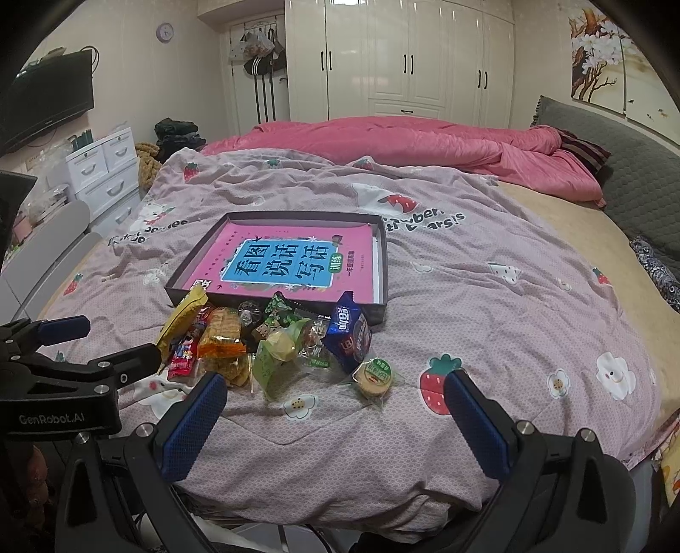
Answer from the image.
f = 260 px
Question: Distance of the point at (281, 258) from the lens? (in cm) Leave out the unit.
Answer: 40.2

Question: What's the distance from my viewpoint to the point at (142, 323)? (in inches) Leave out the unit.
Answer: 11.6

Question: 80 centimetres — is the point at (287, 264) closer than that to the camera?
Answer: yep

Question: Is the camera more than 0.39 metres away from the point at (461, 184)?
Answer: yep

